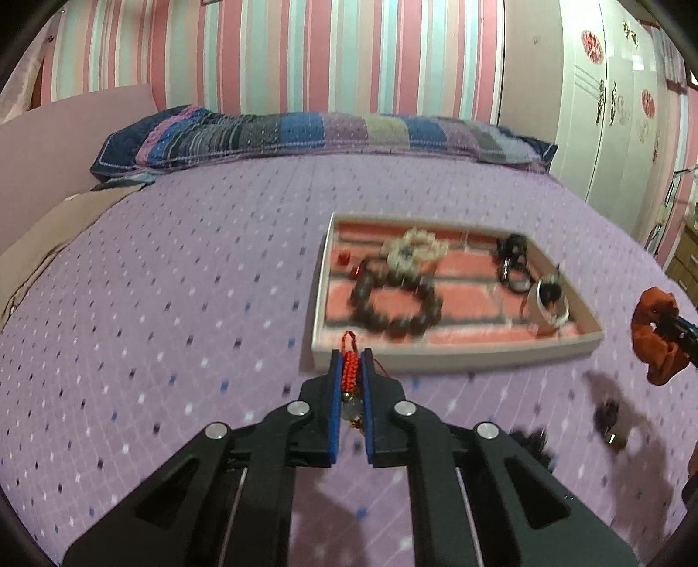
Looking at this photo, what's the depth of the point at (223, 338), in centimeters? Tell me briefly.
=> From the viewpoint of this photo, the point at (223, 338) is 23.3 cm away.
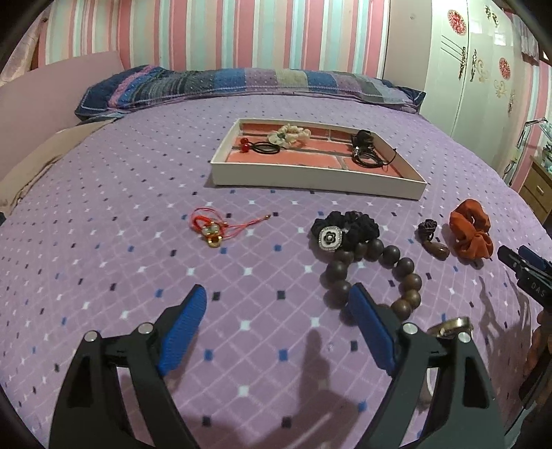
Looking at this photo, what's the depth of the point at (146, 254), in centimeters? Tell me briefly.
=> From the viewpoint of this photo, the point at (146, 254) is 18.4 cm away.
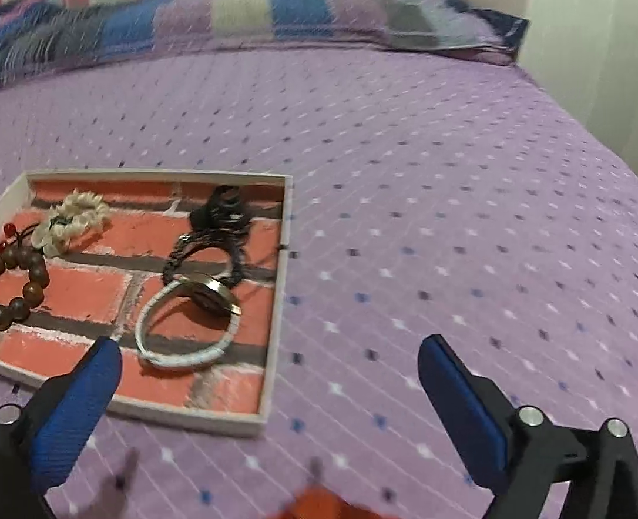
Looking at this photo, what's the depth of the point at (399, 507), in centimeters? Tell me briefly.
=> From the viewpoint of this photo, the point at (399, 507) is 17.1 cm away.
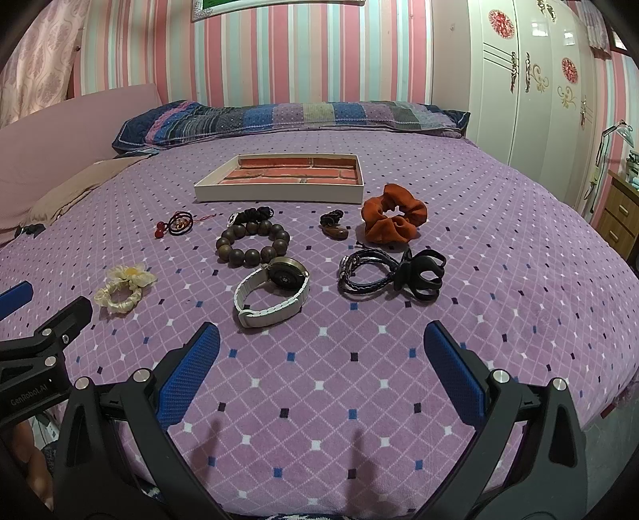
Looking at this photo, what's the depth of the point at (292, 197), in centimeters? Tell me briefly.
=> From the viewpoint of this photo, the point at (292, 197) is 42.4 cm away.
